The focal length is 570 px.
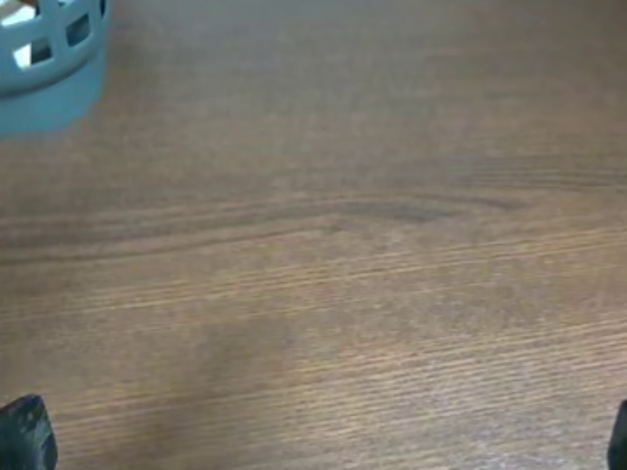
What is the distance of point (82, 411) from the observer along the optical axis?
0.706 ft

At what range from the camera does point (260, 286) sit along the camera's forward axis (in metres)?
0.253

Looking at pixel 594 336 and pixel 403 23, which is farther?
pixel 403 23

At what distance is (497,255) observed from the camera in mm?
269

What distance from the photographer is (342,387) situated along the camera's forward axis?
0.740ft

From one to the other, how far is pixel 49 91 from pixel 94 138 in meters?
0.032

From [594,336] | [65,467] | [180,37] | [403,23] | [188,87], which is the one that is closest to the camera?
[65,467]

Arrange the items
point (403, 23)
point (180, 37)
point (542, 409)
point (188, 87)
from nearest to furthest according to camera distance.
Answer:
point (542, 409)
point (188, 87)
point (180, 37)
point (403, 23)

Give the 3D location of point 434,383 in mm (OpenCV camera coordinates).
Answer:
(49, 60, 228)

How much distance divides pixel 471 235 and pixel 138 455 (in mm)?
176

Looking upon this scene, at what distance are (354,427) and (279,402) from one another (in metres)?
0.030

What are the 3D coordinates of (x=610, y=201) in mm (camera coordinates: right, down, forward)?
(159, -18, 296)

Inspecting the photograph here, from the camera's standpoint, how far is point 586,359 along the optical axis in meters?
0.237

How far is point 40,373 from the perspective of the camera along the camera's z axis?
0.733 ft

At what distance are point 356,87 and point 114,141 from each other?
0.144m

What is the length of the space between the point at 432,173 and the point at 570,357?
116 millimetres

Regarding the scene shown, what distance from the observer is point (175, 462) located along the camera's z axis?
205 millimetres

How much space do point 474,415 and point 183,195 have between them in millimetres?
168

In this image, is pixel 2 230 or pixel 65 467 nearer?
pixel 65 467

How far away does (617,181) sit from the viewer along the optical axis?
305 millimetres

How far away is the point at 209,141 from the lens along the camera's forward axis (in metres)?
0.308

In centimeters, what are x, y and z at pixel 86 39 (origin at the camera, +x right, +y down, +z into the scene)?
(-11.2, -9.7, 28.1)

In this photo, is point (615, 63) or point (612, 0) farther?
point (612, 0)
